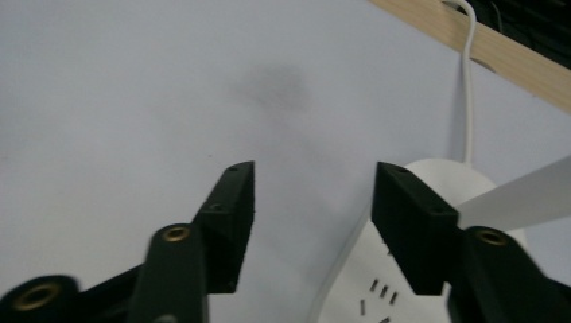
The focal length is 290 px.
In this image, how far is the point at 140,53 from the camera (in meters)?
0.262

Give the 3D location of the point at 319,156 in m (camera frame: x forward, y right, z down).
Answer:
(0.233, 0.028, -0.004)

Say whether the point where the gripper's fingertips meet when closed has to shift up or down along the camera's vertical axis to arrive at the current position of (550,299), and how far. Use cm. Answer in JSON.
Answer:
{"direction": "down", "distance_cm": 1.7}

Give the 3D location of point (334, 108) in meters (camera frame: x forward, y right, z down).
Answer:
(0.255, 0.043, -0.046)

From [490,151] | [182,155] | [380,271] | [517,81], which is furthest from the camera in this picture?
[517,81]

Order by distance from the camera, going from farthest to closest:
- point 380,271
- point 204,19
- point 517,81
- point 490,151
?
point 517,81, point 204,19, point 490,151, point 380,271

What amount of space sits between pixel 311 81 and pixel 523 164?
195mm

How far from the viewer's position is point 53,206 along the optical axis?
0.200m

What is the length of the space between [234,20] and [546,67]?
344mm

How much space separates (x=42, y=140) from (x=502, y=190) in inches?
11.94

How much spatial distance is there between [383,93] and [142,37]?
0.229 metres

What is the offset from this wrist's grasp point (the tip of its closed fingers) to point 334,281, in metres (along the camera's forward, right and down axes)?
(0.055, 0.020, 0.063)

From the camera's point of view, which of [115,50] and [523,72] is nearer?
[115,50]

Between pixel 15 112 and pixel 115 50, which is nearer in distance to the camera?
pixel 15 112

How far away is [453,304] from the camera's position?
0.227 ft

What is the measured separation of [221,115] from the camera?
242 millimetres

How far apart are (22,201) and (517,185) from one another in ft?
0.979

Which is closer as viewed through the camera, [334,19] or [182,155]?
[182,155]

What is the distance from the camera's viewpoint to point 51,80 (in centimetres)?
24.2

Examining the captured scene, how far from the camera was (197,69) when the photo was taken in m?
0.260

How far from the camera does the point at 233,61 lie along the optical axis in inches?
10.50

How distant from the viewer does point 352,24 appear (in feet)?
0.987

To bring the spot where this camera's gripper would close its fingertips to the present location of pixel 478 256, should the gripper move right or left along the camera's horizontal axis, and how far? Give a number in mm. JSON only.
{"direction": "right", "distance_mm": 32}

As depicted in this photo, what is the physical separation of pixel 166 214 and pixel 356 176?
143 millimetres

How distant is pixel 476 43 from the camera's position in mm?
334

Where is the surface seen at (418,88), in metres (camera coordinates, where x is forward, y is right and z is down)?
(0.273, 0.124, -0.068)

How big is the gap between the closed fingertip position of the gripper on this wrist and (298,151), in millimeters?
122
